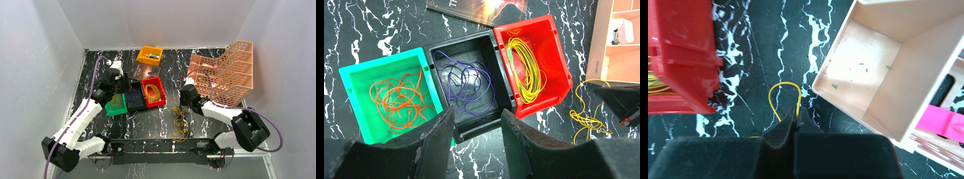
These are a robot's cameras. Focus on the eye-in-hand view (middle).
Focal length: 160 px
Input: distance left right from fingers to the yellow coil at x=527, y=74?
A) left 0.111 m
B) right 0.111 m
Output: B) right 0.111 m
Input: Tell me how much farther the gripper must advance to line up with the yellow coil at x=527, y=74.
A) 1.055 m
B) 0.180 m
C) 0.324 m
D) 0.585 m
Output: B) 0.180 m
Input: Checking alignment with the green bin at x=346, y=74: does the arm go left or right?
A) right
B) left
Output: B) left
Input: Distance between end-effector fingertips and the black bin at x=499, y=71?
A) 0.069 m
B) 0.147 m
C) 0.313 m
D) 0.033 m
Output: B) 0.147 m
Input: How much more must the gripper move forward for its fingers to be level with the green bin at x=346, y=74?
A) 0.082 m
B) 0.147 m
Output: A) 0.082 m
